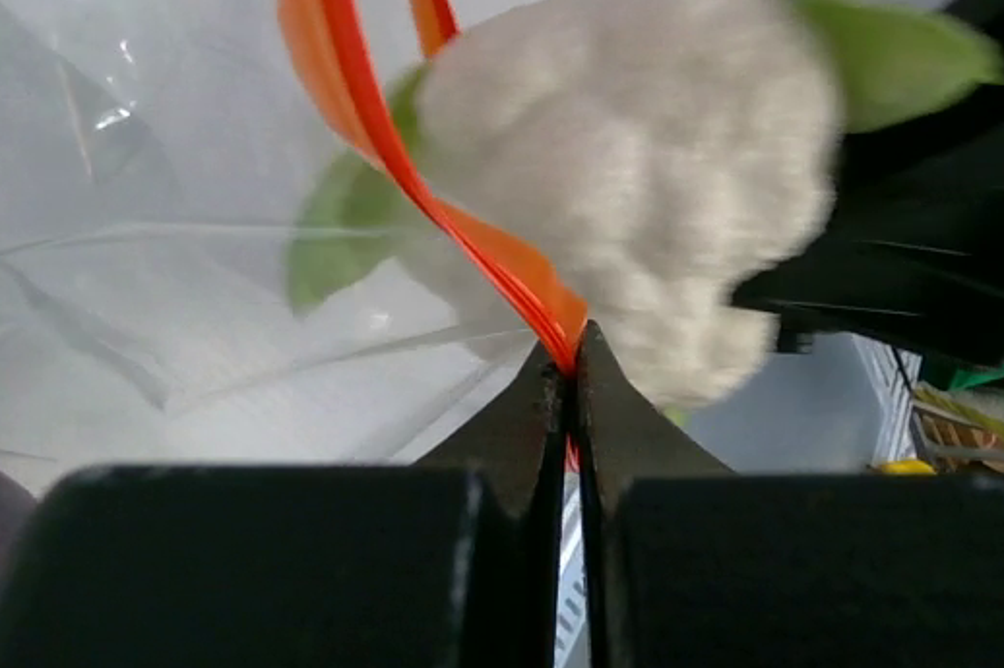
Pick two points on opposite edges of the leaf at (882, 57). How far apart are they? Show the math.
Actual size ≈ 2.7 cm
Edges: (867, 130), (894, 6)
Size in pixels = √((894 - 867)² + (130 - 6)²) = 127 px
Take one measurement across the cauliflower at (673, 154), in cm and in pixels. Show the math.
Actual size ≈ 7.6 cm
Edges: (525, 8), (779, 259)
Size in pixels = √((779 - 525)² + (259 - 8)²) = 357 px
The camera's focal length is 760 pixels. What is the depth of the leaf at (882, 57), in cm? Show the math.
Depth = focal length × actual size / size in pixels = 760 × 2.7 / 127 = 16.2 cm
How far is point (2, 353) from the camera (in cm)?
26.4
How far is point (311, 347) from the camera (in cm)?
35.8
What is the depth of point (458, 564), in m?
0.034
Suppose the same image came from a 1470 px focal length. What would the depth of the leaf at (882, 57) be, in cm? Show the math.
Depth = focal length × actual size / size in pixels = 1470 × 2.7 / 127 = 31.3 cm
